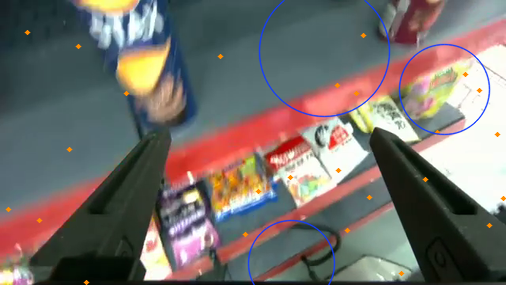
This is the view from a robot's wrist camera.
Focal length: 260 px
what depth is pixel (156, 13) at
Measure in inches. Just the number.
8
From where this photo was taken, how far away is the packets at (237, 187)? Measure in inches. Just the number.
26
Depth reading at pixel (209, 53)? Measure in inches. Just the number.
14
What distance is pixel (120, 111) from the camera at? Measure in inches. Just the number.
12
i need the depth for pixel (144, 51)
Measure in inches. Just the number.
8
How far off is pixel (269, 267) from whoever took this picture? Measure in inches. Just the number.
38
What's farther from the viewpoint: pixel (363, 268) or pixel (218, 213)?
pixel (363, 268)
